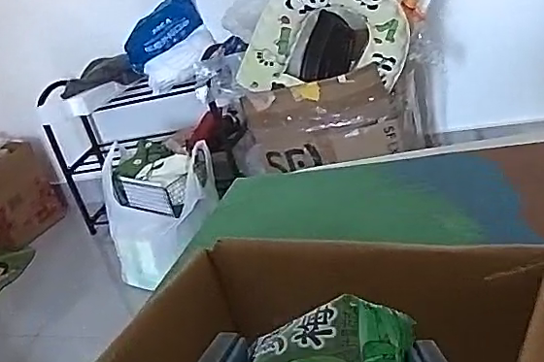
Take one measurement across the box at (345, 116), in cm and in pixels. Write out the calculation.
True size ≈ 42.2 cm
Edge pixels: (249, 132), (415, 105)
Apparent size = √((415 − 249)² + (132 − 105)²) = 168 px
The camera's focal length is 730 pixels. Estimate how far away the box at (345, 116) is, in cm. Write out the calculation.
Distance = focal length × true size / apparent size = 730 × 42.2 / 168 = 183.4 cm
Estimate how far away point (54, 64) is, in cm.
229.2
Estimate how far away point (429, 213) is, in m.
0.494
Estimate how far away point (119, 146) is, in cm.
208.2
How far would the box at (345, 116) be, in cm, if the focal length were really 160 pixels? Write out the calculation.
Distance = focal length × true size / apparent size = 160 × 42.2 / 168 = 40.2 cm
